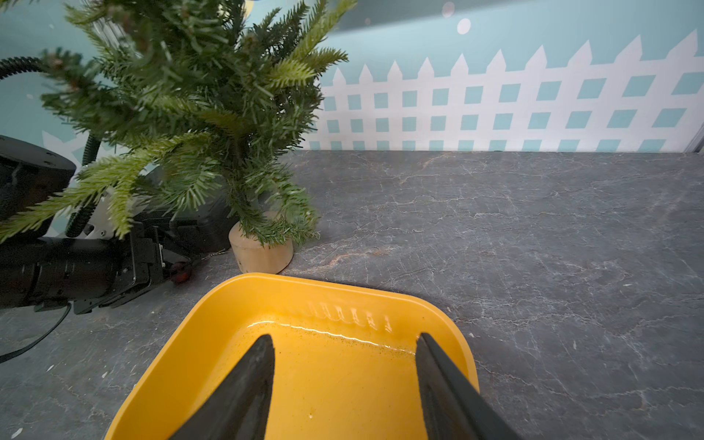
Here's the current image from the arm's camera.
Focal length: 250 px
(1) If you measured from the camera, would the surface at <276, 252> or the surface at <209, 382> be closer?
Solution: The surface at <209, 382>.
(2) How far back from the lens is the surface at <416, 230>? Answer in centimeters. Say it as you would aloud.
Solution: Thirty-six centimetres.
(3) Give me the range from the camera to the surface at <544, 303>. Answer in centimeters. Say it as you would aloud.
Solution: Twenty-six centimetres.
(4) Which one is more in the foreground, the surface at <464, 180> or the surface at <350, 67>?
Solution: The surface at <464, 180>.
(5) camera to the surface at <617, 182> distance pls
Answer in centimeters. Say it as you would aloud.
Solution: Thirty-eight centimetres.
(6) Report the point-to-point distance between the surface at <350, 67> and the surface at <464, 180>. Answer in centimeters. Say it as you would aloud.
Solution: Thirty-two centimetres.
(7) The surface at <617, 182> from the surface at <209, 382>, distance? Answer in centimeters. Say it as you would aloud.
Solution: Sixty centimetres.
